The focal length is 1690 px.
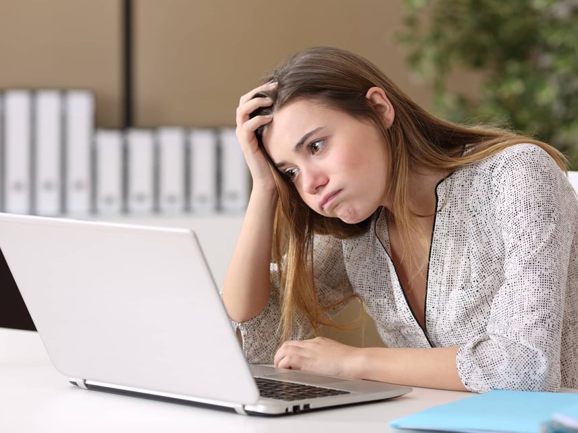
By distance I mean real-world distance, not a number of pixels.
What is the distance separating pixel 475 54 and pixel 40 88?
1544mm

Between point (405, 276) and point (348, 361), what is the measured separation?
21.6 inches

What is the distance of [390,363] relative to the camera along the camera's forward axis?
1999 mm

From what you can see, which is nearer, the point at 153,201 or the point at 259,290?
the point at 259,290

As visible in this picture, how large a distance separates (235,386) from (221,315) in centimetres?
8

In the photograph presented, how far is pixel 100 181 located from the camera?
17.5ft

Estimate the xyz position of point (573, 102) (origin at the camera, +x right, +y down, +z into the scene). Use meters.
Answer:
(0.99, -0.40, 5.88)

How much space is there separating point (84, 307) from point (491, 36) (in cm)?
444

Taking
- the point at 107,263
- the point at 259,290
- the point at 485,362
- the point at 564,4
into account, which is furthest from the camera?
the point at 564,4

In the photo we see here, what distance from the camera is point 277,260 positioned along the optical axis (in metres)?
2.68

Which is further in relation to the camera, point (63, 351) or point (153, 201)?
point (153, 201)

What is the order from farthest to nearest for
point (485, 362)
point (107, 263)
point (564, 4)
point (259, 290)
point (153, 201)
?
1. point (564, 4)
2. point (153, 201)
3. point (259, 290)
4. point (485, 362)
5. point (107, 263)

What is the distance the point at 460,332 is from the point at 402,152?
27 cm

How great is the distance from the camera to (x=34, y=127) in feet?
17.2

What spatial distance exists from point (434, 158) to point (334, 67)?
216 millimetres

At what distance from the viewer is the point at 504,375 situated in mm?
1889

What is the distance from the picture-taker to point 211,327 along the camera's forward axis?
1553 mm

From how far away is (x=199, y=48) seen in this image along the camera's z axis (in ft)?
19.9

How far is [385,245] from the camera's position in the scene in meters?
2.61

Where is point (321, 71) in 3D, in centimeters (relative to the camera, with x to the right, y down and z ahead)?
(4, -20, 236)

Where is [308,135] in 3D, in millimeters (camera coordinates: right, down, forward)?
(25, -108, 2236)

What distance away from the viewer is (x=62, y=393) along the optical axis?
1.86 m

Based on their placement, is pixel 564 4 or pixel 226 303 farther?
pixel 564 4
